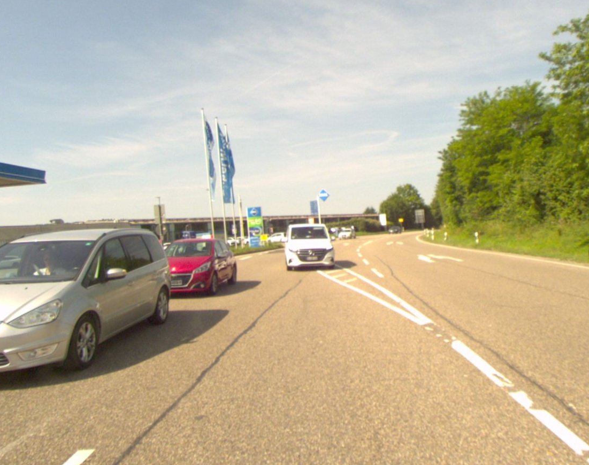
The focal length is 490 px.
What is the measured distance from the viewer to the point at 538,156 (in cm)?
2877

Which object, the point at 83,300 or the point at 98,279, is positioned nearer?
the point at 83,300

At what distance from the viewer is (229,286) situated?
49.5 feet

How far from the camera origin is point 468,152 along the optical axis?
130 ft

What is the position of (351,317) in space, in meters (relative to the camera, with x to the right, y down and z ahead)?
(1.10, 1.60, 9.10)

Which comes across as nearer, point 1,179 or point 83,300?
point 83,300

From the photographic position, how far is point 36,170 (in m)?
25.4

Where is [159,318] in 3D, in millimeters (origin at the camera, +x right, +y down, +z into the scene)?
(-2319, 1501, 8674)

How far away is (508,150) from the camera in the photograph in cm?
3725

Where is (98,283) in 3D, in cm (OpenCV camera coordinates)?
(-255, 67, 658)

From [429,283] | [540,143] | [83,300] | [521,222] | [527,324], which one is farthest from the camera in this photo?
[540,143]

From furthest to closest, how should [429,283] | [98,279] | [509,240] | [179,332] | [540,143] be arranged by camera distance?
[540,143] → [509,240] → [429,283] → [179,332] → [98,279]

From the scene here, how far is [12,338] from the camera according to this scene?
207 inches

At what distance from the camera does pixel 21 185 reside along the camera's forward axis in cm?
2606

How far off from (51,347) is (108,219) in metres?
72.0

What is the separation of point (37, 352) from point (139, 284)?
2528mm

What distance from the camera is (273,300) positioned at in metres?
12.0

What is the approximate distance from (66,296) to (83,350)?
2.22ft

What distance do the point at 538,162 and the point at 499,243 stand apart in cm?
538

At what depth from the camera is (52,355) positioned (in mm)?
5391

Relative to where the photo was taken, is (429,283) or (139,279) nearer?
(139,279)

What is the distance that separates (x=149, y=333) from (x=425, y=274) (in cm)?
1016

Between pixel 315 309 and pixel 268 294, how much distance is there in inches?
118
